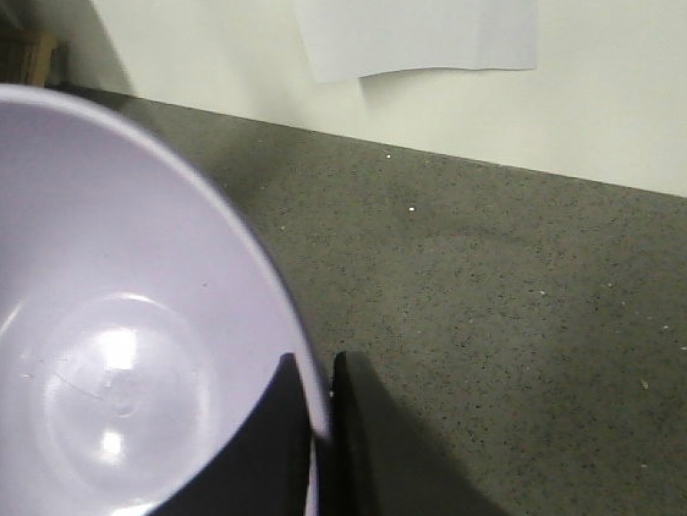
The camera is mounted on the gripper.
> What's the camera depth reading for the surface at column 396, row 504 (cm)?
Around 6.8 cm
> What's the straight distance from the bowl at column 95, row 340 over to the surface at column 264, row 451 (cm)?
Around 9.3 cm
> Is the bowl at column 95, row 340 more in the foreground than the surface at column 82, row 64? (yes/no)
Yes
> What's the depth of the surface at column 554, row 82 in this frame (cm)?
Around 50.4 cm
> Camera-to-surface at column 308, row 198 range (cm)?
Around 64.0 cm
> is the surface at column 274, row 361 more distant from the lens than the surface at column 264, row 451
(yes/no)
Yes
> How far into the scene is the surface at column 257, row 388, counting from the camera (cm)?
Around 14.1 cm
